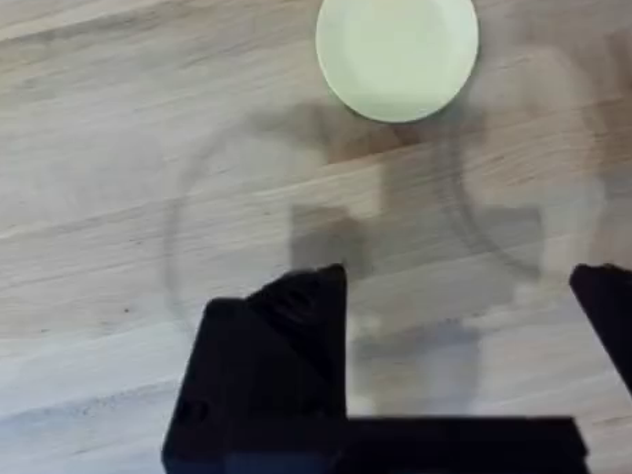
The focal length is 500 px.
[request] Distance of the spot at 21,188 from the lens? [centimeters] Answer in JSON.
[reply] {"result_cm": 39.2}
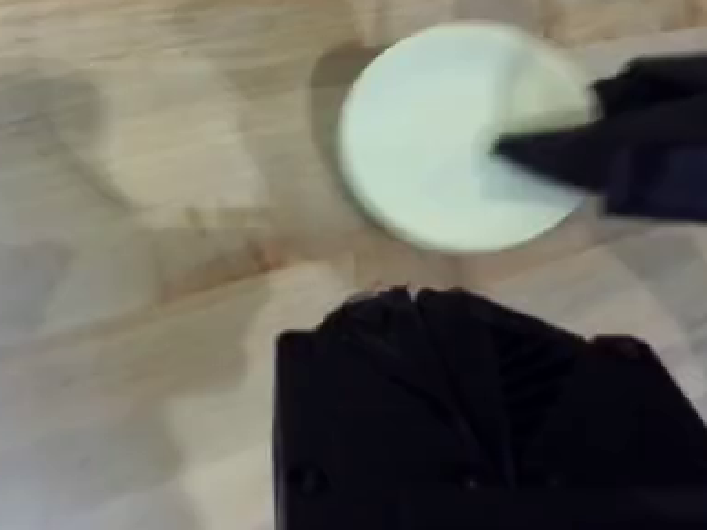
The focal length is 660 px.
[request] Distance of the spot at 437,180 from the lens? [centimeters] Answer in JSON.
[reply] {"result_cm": 32.1}
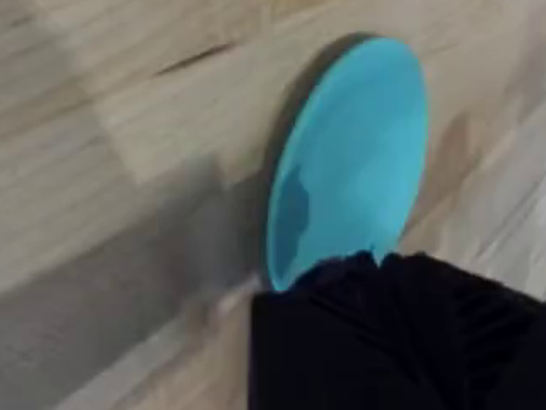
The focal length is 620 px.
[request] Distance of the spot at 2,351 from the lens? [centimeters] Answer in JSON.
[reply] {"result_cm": 14.5}
